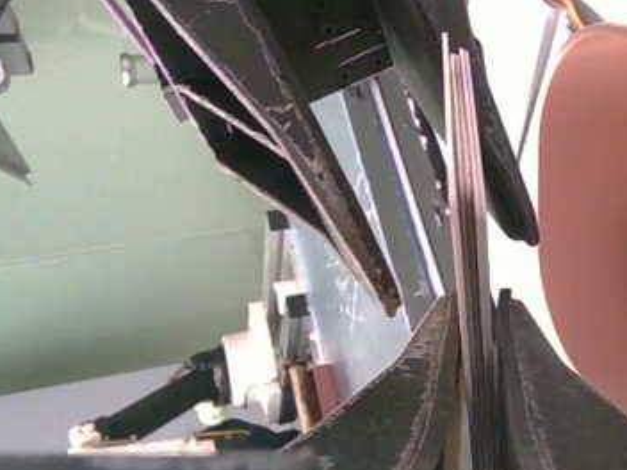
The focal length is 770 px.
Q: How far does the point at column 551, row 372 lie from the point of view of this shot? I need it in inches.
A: Somewhere near 3.8 in.
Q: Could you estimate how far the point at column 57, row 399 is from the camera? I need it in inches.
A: Its depth is about 87.0 in.
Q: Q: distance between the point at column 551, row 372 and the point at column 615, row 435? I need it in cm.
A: It comes to 2.1 cm.
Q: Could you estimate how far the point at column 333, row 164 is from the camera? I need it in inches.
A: Looks like 6.1 in.
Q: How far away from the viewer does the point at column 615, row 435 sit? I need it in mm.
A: 77 mm or so.
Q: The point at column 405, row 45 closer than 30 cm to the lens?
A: yes
